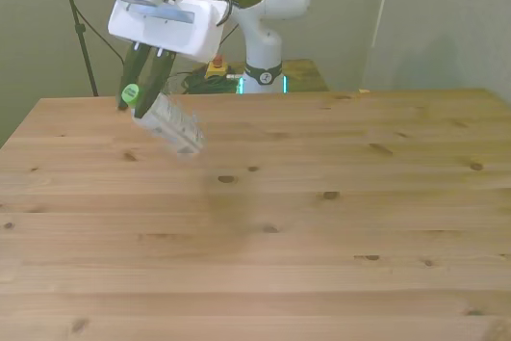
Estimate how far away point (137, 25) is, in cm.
54.5
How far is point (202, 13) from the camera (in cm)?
47.9
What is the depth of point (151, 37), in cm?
52.3
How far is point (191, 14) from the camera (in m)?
0.494
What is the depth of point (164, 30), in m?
0.512
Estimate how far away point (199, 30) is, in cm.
47.6
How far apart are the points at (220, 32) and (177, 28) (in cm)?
5.8
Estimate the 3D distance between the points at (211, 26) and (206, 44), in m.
0.024
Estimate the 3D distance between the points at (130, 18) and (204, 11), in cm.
13.6
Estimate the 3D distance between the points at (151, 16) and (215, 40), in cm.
10.9
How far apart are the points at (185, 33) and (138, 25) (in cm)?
9.3
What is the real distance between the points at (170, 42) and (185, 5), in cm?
5.3
